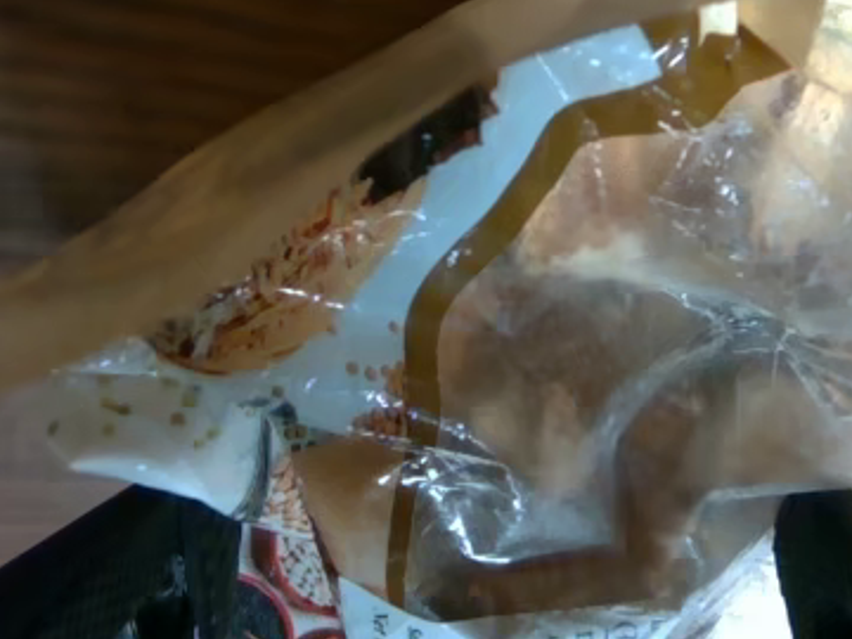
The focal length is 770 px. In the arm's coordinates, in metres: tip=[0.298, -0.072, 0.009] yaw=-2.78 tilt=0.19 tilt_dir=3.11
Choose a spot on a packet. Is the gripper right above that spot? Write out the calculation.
Packet: at (763, 223)
Spot straight below the gripper: (491, 500)
Offset right in the picture ≈ 0.031 m
Offset up in the picture ≈ 0.035 m
Picture right, in the arm's axes = (cos(yaw), sin(yaw)) = (cos(-2.78), sin(-2.78)) = (-0.935, -0.354)
Picture up, in the arm's axes = (-sin(yaw), cos(yaw)) = (0.354, -0.935)
Move = offset right · picture right + offset up · picture up = 0.031 · (-0.935, -0.354) + 0.035 · (0.354, -0.935) = (-0.017, -0.044) m
Goal = tip + move = (0.298, -0.072) + (-0.017, -0.044) = (0.281, -0.116) m
Distance to move = √((-0.017)² + (-0.044)²) = 0.047 m
Lined up (within 0.02 m)? 0.047 ≥ 0.02, so no
